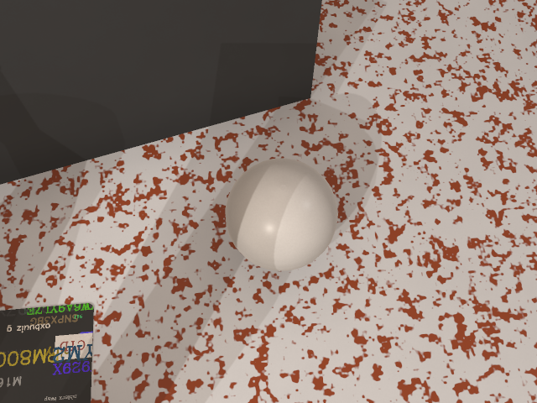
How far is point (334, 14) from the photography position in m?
0.425

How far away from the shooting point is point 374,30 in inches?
16.51

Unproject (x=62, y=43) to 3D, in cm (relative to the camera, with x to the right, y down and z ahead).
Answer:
(-9.3, -7.1, 28.9)

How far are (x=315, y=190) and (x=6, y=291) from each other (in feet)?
0.556

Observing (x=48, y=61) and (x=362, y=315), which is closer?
(x=48, y=61)

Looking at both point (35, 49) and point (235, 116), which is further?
point (235, 116)

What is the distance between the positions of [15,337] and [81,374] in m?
0.040

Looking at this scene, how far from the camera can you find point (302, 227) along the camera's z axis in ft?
0.981

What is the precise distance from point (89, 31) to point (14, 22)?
0.032 m

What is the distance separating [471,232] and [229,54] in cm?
16.3

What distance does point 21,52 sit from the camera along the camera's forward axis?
28.5 cm

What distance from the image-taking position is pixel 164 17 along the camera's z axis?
29.6cm

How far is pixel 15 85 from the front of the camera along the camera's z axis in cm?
30.1

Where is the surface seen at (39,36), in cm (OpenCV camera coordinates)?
(-10.0, -7.2, 28.1)

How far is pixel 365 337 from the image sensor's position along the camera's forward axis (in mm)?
326

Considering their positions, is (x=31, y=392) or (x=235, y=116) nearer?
(x=31, y=392)

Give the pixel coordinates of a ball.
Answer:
(281,214)

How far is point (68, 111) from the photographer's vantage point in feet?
1.081
